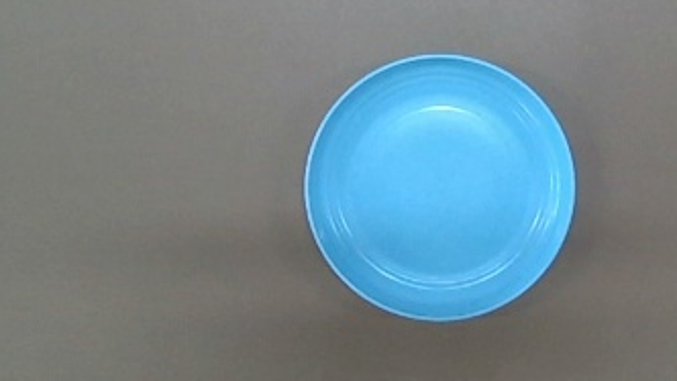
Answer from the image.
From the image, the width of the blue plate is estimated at 8 in.
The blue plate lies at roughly 23 in from the camera.
